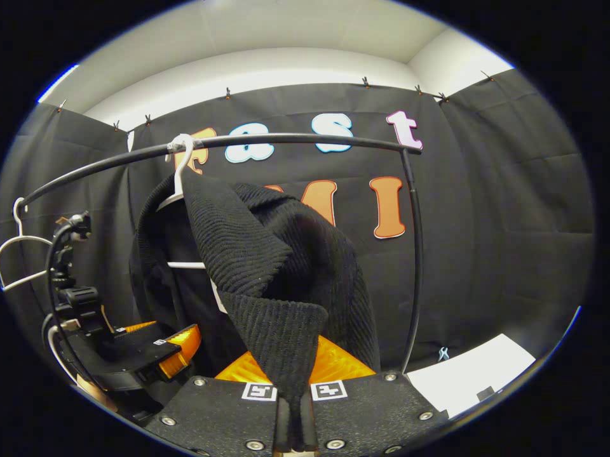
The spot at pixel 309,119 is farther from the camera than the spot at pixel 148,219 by 70.9 cm.
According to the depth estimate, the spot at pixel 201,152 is 90.8 cm from the camera.
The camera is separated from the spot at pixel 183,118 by 91.8 cm.
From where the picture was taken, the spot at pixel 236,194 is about 18.5 cm away.
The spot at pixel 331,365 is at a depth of 8.0 cm.
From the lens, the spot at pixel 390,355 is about 97.6 cm away.
